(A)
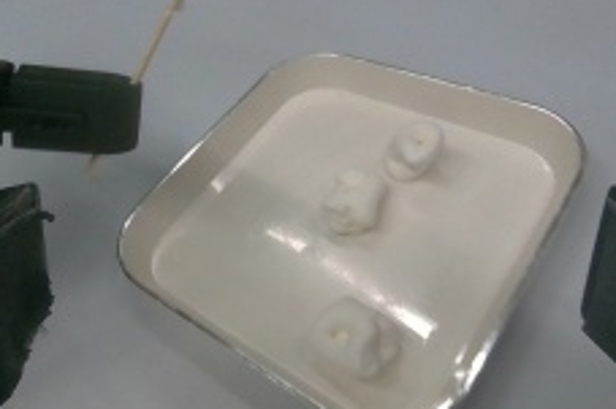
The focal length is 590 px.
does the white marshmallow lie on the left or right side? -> Right
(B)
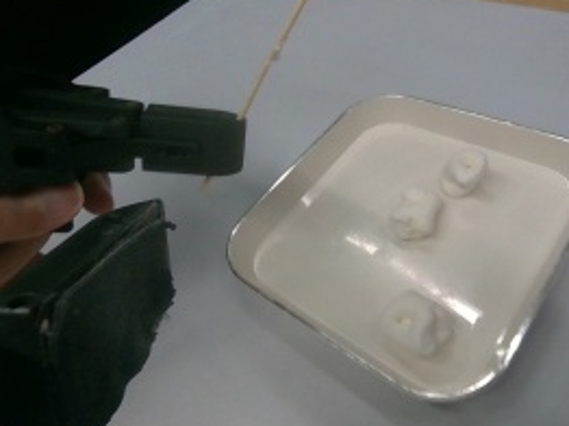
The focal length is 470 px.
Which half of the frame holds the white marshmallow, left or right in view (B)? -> Right
